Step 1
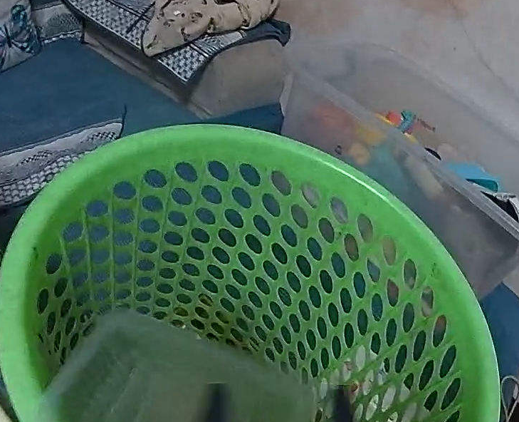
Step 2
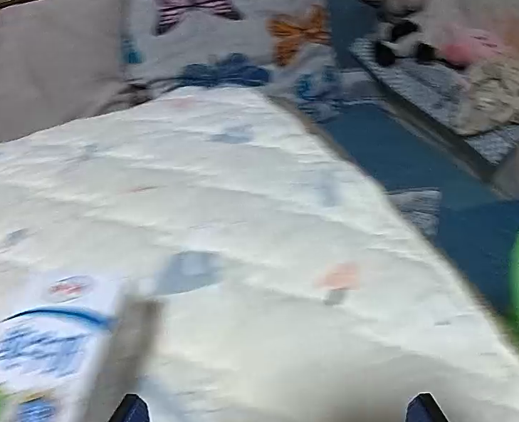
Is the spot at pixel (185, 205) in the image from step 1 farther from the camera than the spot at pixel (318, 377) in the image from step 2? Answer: Yes.
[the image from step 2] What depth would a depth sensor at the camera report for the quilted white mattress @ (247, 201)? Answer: Approx. 13.4 inches.
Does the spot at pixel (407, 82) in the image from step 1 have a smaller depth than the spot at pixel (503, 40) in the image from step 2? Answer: Yes.
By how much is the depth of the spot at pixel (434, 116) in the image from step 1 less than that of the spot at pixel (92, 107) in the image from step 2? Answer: 8.7 inches.
